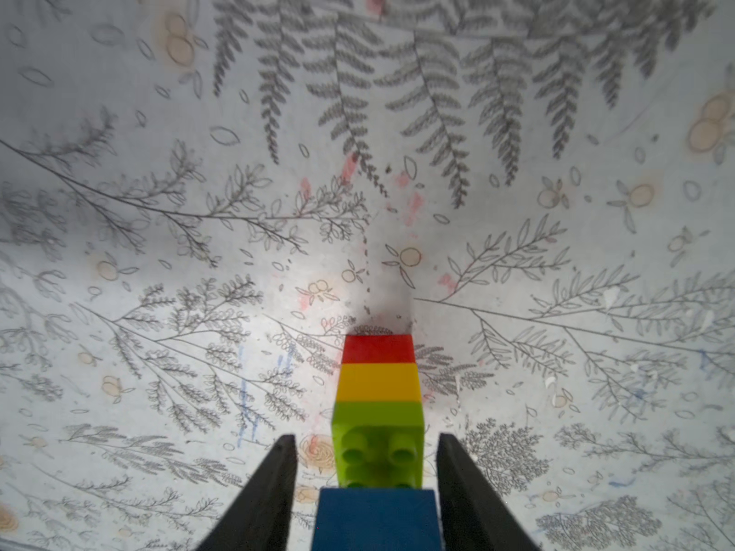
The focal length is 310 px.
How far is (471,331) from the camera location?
143 mm

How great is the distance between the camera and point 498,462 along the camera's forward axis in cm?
17.7

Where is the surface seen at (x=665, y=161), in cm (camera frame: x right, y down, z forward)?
(10.7, -3.8, 11.1)

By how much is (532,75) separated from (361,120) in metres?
0.058

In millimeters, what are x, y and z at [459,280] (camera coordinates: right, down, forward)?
(40, 2, 133)

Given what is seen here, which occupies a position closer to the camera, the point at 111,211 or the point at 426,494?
the point at 426,494

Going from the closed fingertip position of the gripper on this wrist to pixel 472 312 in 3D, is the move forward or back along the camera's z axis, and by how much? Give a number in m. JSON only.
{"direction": "forward", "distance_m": 0.044}

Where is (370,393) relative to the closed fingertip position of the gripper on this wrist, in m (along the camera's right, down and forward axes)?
(0.001, -0.010, 0.019)

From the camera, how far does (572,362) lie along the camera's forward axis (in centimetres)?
14.8

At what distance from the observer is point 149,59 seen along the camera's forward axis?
4.12 inches

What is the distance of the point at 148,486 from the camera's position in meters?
0.199

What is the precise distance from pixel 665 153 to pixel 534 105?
5.1 cm

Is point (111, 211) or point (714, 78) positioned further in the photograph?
point (111, 211)

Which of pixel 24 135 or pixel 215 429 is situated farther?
pixel 215 429

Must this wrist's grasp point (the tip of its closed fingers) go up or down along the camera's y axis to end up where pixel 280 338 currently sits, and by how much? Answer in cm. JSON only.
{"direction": "up", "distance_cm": 2.2}

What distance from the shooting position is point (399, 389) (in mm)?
115

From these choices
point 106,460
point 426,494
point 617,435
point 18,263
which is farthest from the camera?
point 106,460

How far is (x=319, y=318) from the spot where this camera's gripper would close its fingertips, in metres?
0.062

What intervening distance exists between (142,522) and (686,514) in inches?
13.96

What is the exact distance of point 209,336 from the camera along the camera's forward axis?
150mm

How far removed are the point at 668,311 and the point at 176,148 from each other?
0.212 m

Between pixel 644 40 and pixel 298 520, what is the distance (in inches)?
11.10

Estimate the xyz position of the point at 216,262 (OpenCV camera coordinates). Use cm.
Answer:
(-6.6, -0.5, 13.4)

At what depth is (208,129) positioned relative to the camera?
0.113 metres

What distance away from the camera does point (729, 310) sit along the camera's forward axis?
13.4 cm

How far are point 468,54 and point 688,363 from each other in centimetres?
16.5

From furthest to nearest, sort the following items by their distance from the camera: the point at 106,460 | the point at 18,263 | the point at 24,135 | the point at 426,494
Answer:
the point at 106,460 > the point at 18,263 > the point at 24,135 > the point at 426,494
